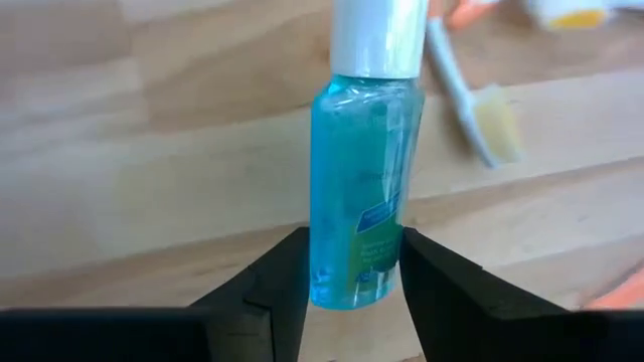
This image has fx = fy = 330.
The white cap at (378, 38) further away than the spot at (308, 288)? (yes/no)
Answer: no
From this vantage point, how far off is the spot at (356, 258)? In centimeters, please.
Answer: 9.4cm
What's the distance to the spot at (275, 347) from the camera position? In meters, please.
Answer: 0.064m
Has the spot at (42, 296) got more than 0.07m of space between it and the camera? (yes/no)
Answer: yes
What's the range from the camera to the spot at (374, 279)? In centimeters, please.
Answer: 9.9cm
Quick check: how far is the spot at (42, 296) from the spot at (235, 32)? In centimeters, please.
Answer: 12.4cm
